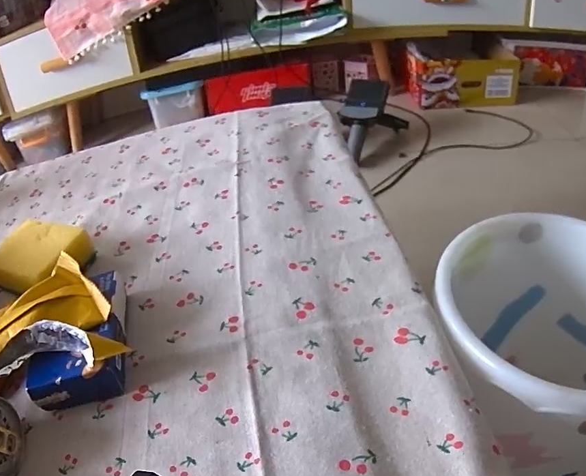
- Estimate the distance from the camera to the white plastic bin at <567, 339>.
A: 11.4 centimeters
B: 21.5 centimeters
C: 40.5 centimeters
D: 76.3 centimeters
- C
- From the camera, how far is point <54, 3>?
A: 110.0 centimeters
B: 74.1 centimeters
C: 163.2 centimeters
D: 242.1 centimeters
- A
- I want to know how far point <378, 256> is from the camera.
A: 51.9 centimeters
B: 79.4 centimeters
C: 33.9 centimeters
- C
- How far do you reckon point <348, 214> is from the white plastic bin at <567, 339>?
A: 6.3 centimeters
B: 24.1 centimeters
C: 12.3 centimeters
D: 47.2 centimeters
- B
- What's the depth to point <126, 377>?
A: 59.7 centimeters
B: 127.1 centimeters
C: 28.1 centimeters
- C
